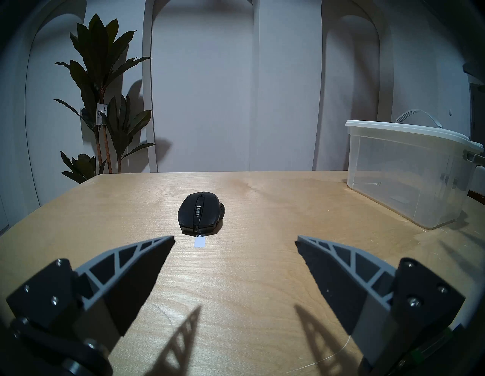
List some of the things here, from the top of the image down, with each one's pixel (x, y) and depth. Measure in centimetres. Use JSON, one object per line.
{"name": "green potted plant", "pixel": [99, 48], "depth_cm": 76.9}
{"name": "black computer mouse", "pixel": [201, 212], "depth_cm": 26.0}

